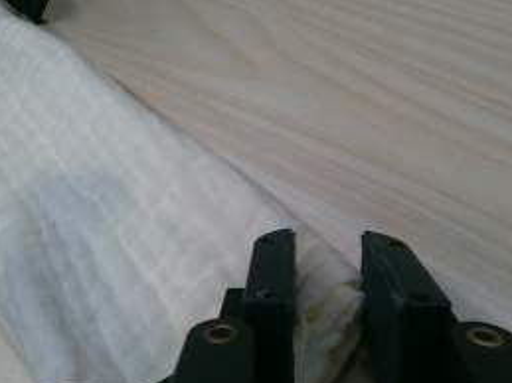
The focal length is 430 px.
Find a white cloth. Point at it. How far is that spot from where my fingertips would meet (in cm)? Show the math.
Where the fingertips would meet: pixel (318, 259), depth ≈ 11.2 cm
White cloth: pixel (99, 220), depth ≈ 11.3 cm
Forward = object depth − fingertip depth = 11.3 − 11.2 = 0.1 cm
Right of the fingertips ≈ -5.7 cm
Down from the fingertips ≈ -1.0 cm
Distance = √(forward² + right² + down²) = √(0.1² + (-5.7)² + (-1.0)²) = 5.8 cm
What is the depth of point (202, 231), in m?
0.101
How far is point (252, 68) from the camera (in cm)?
16.2
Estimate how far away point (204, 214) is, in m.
0.104
